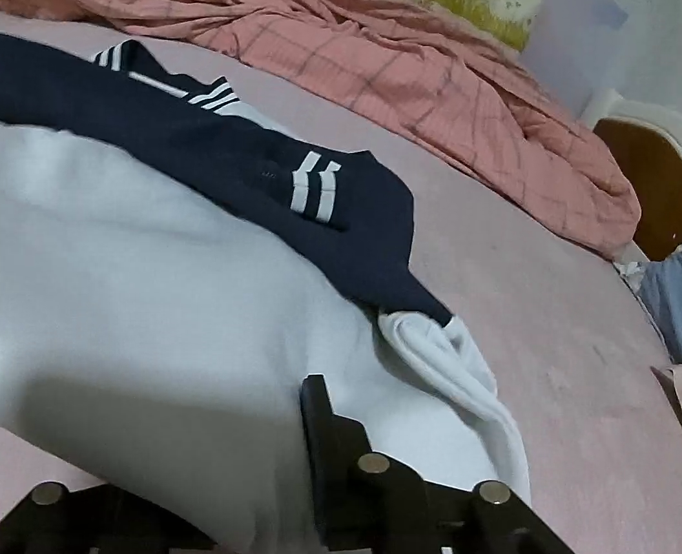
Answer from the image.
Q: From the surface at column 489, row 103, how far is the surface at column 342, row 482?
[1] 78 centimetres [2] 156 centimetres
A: [1] 78 centimetres
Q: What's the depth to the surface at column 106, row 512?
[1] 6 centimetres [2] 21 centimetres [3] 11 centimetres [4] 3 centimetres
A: [1] 6 centimetres
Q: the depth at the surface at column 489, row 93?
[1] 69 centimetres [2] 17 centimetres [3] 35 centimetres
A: [1] 69 centimetres
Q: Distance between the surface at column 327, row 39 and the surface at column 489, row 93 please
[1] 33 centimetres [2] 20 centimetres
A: [1] 33 centimetres
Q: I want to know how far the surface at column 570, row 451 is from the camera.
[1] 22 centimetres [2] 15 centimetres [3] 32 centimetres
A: [1] 22 centimetres
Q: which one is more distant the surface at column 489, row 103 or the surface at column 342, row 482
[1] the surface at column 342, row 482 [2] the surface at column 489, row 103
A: [2] the surface at column 489, row 103
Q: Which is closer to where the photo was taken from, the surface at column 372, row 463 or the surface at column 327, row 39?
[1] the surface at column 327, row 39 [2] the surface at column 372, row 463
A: [2] the surface at column 372, row 463
